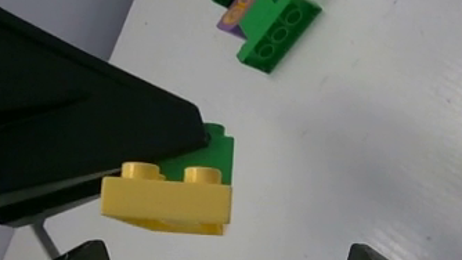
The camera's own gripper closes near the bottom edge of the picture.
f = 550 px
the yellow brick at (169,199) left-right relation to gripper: left
